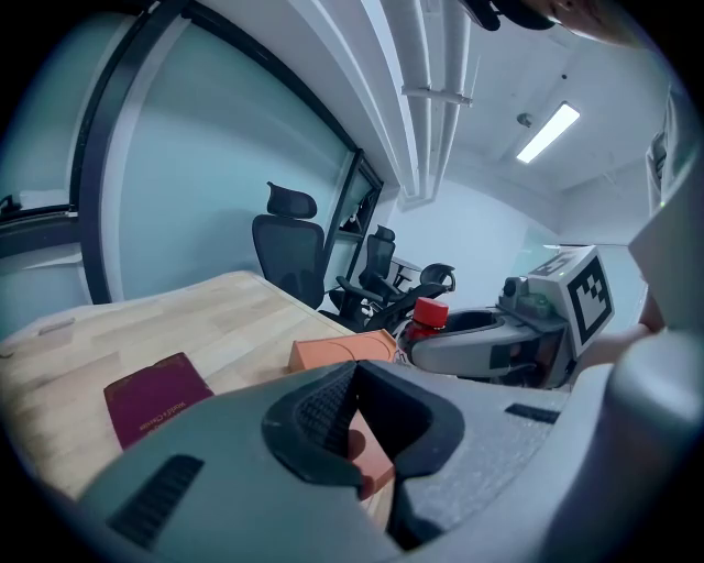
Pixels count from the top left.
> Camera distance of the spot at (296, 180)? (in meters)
About 1.05m
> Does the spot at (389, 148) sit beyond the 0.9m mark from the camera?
Yes
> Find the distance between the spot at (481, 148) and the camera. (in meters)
About 2.18m
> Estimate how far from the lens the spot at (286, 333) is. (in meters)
About 0.41m
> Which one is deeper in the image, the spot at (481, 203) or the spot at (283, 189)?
The spot at (481, 203)
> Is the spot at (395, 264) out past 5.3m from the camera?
No
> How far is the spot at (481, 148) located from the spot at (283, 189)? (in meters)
About 3.73m
